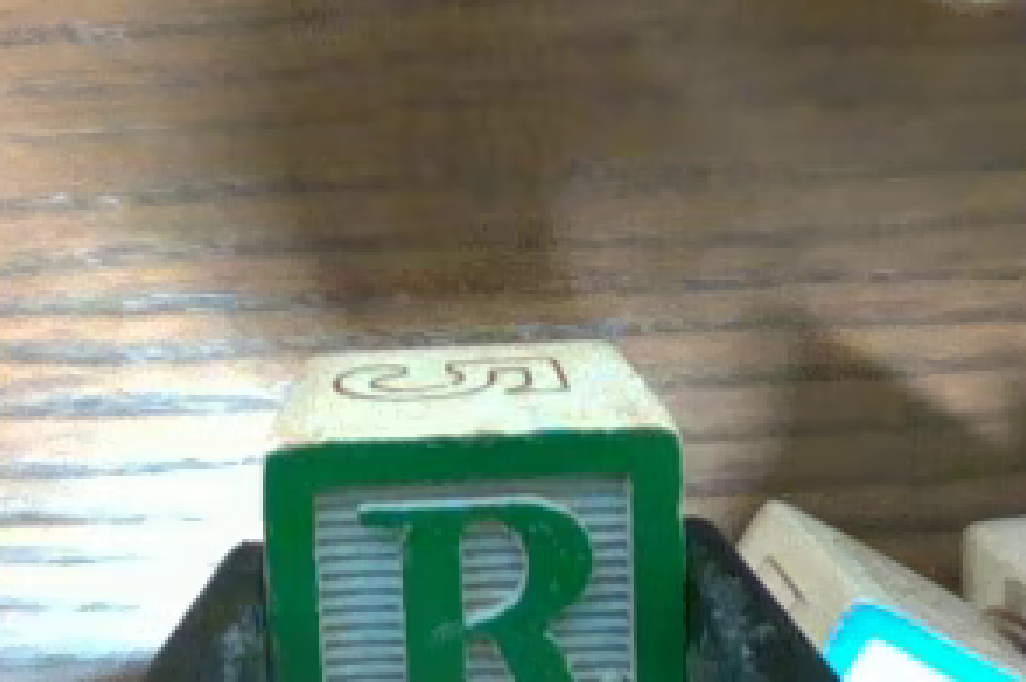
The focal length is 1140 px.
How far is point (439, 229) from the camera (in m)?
0.138
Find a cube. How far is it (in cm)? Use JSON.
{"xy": [477, 466], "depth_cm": 7.9}
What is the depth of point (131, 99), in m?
0.136
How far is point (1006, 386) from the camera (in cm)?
14.2
